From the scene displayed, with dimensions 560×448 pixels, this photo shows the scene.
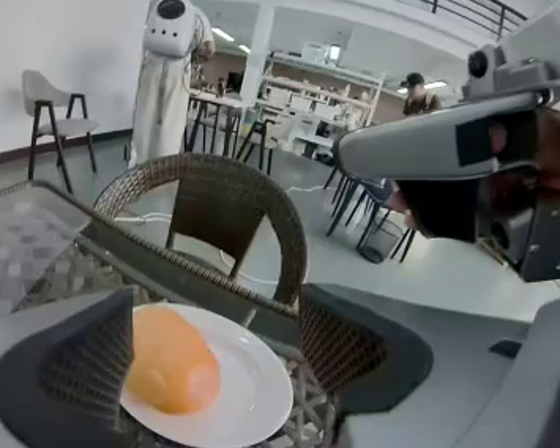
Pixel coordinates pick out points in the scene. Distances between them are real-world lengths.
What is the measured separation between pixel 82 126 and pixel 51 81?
741 millimetres

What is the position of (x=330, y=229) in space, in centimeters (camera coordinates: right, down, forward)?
(38.9, 4.6, 190.9)

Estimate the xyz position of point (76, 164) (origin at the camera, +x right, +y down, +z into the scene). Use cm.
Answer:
(-161.6, -42.3, 141.6)

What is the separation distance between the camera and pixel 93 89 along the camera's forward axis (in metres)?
1.56

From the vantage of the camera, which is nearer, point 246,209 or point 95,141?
point 246,209

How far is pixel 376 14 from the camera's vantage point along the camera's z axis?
2644mm

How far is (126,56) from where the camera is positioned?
175.0 centimetres

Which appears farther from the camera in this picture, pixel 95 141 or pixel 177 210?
pixel 95 141

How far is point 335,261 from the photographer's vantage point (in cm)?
169.4

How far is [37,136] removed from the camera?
2.837 ft

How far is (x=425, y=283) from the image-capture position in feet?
5.92

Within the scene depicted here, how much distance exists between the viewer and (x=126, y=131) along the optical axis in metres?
2.30

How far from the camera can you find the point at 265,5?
2737 mm

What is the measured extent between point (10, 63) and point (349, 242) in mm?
2929

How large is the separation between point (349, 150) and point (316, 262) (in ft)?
5.03

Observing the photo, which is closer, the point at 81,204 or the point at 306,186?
the point at 81,204

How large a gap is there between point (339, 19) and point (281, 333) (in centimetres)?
424.4

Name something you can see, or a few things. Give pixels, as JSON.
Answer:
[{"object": "food", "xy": [171, 363]}, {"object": "closed grey wedge", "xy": [450, 150]}]
